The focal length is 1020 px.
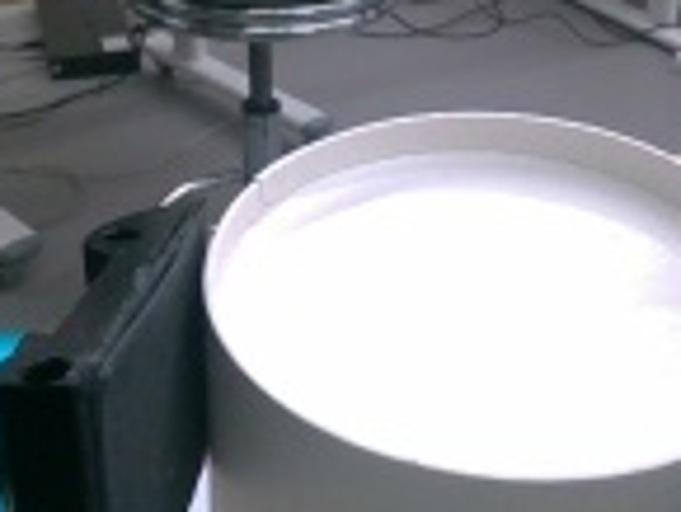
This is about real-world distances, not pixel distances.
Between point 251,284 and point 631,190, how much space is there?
1.44 inches

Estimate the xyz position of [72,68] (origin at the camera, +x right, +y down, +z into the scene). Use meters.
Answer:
(-0.541, -0.382, 2.114)

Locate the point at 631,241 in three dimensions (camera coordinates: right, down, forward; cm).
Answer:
(2.6, -0.1, 8.8)

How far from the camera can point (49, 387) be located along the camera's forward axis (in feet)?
0.231

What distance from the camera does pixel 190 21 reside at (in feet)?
3.552

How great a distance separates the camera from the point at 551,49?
2287mm

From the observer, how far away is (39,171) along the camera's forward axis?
179.2cm

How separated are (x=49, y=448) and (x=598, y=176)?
0.055 metres

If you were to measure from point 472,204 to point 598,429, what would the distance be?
1.08 inches

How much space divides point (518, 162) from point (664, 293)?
0.070 ft

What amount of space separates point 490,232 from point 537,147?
0.54 inches

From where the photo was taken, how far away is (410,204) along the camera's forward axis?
0.302 ft

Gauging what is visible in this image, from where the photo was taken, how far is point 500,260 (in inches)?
3.36

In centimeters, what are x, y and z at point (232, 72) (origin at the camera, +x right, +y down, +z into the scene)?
(-21.3, -36.8, 207.2)

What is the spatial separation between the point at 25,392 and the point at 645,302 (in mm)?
48

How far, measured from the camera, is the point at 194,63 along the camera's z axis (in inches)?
82.54

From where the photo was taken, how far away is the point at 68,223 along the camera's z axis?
1.662 metres

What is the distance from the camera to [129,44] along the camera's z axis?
7.067ft
